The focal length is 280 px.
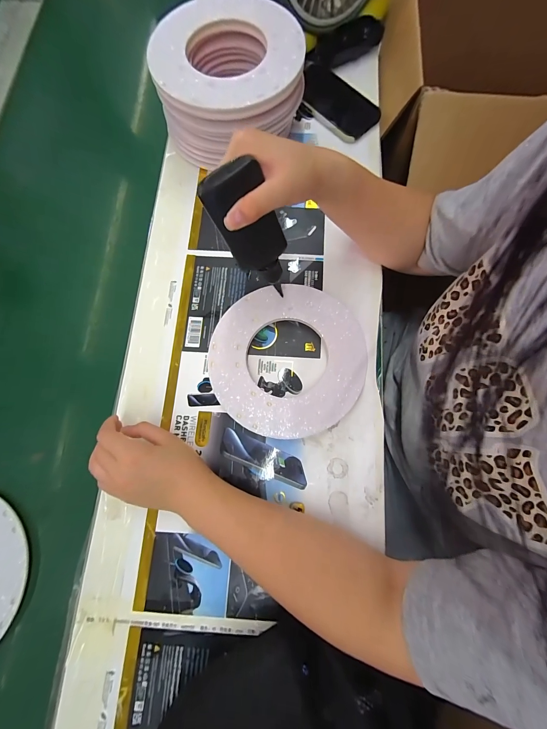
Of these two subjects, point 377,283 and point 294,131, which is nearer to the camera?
point 377,283

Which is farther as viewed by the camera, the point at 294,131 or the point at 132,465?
the point at 294,131

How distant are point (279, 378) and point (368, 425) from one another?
0.127m

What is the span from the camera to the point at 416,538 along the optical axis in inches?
15.74

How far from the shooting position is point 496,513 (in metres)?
0.239

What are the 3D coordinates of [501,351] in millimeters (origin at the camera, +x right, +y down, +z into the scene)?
(202, -12, 242)

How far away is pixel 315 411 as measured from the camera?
339 millimetres

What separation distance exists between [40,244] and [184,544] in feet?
1.995

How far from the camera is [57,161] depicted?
623mm

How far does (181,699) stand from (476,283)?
0.507m

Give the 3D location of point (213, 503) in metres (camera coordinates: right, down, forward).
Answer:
(-0.058, 0.136, 0.286)

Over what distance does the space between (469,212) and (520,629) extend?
1.170 feet

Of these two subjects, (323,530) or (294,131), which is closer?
(323,530)

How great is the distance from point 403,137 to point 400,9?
0.737ft

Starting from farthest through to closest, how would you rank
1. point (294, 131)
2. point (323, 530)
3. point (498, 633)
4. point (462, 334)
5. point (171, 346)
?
point (294, 131), point (171, 346), point (323, 530), point (462, 334), point (498, 633)

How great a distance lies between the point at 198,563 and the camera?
1.086ft

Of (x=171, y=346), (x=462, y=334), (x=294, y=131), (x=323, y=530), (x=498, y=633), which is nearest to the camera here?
(x=498, y=633)

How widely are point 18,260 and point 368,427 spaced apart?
2.179 ft

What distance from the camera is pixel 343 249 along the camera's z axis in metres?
0.401

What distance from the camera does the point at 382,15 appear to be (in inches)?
18.01

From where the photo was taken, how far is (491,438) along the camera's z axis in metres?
0.244

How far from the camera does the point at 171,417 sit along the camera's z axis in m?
0.368

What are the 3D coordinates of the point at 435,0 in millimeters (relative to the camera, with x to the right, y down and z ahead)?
(343, -769, 569)
